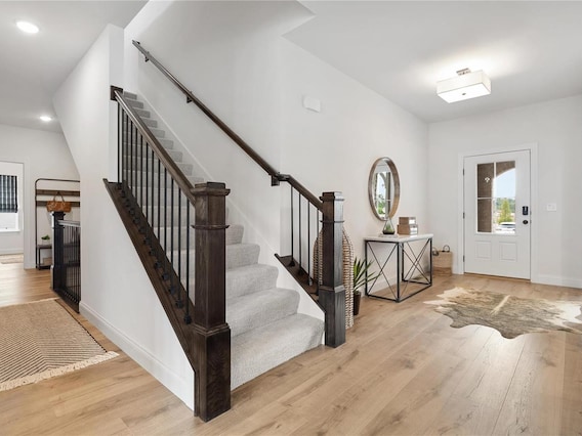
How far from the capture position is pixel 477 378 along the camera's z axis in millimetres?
2127

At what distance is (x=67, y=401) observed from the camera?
5.88 feet

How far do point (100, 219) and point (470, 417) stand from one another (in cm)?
295

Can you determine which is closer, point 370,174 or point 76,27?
point 76,27

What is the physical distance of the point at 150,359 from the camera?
2.14 m

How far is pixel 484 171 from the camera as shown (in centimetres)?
533

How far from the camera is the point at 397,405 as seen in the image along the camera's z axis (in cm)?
181

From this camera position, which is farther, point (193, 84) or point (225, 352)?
point (193, 84)

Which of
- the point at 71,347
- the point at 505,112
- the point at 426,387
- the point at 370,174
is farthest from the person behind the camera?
the point at 505,112

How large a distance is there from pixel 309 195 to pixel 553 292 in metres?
3.70

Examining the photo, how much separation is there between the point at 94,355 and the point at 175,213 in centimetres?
135

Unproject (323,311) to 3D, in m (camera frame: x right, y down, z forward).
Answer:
(0.24, 0.71, 2.60)

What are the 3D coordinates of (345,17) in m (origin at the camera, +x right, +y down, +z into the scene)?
(0.43, -1.59, 2.74)

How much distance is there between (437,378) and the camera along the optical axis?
212 cm

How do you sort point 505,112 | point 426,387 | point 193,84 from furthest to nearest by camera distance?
1. point 505,112
2. point 193,84
3. point 426,387

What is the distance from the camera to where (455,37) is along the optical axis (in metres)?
3.07

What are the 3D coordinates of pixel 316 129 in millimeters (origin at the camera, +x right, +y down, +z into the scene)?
(244, -879, 3401)

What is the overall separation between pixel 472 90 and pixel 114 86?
3587 mm

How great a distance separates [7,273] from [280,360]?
5644 mm

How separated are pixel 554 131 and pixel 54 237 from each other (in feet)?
21.9

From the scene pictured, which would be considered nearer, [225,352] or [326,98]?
[225,352]

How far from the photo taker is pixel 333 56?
3416mm

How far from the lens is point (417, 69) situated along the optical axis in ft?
12.2
